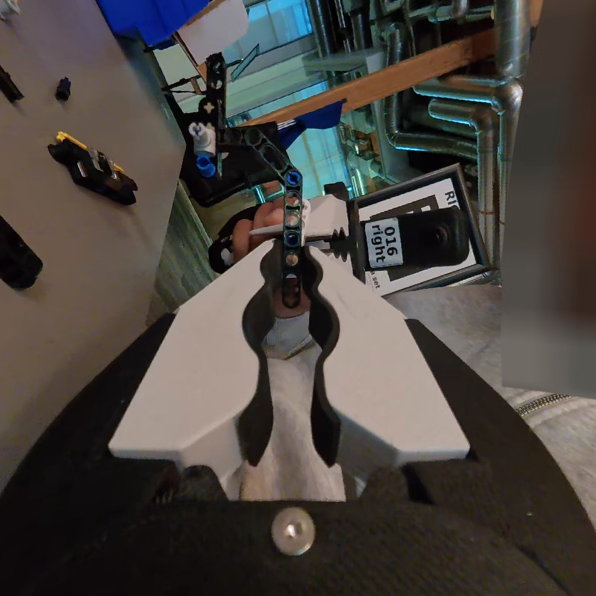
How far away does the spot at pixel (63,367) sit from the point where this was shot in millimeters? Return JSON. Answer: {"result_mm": 112}
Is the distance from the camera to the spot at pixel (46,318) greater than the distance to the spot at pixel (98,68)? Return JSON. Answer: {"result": false}
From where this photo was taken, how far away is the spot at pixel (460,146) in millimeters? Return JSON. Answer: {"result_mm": 3202}
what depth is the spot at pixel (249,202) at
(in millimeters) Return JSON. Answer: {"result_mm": 4080}
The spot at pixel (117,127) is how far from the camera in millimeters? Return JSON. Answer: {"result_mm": 257}
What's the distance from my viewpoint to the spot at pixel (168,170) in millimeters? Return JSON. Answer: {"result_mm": 369}
